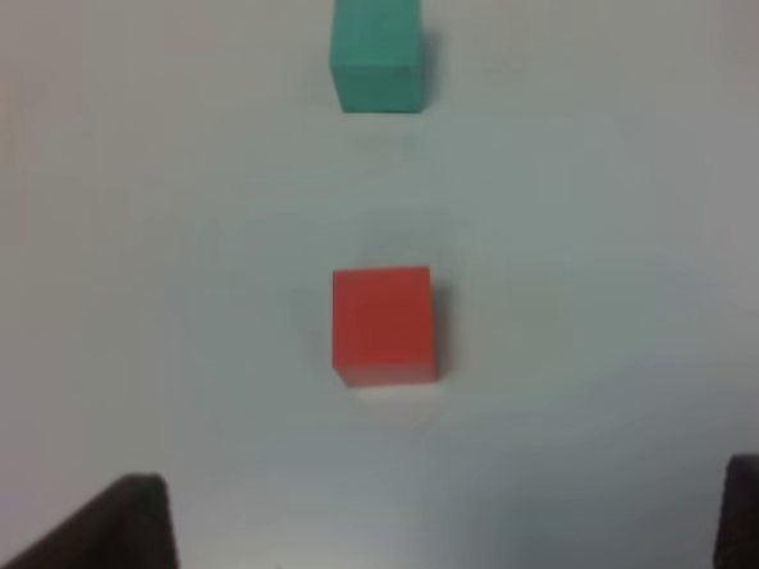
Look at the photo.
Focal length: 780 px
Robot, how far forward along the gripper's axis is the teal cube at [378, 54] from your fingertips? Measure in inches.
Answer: 11
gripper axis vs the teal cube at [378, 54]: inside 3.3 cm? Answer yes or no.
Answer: No.
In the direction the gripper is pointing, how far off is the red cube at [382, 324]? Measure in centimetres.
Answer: 18
